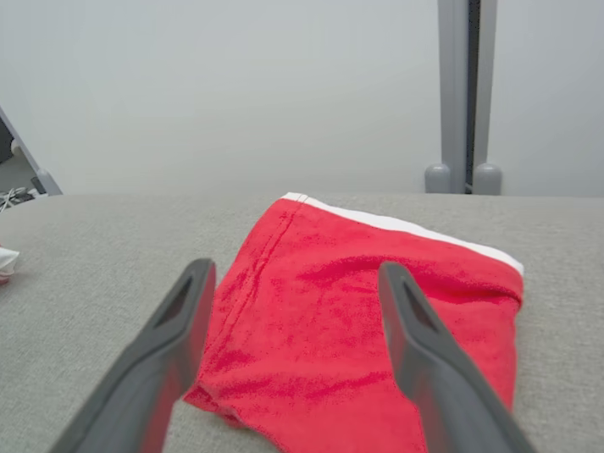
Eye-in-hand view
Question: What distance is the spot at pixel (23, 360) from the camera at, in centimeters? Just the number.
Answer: 29.3

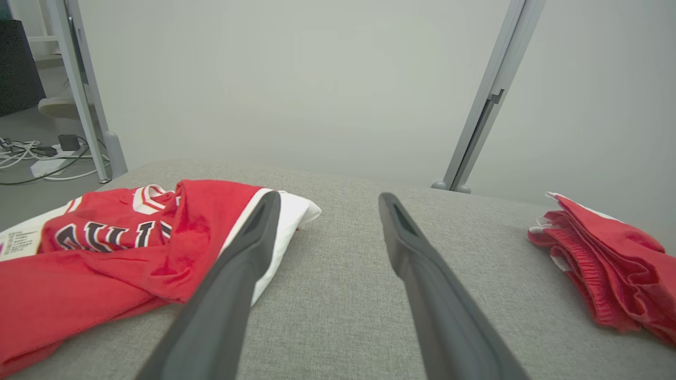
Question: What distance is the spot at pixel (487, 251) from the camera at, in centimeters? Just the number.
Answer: 28.8

